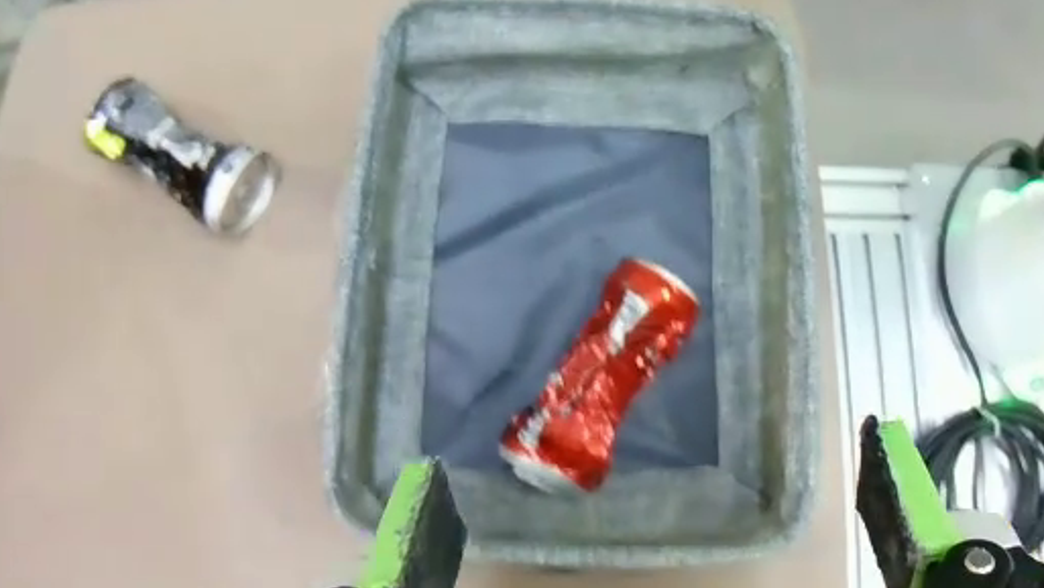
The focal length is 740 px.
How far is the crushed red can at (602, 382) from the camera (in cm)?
36.6
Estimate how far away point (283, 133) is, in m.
0.43
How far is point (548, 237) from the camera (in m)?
0.42
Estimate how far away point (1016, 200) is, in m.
0.55
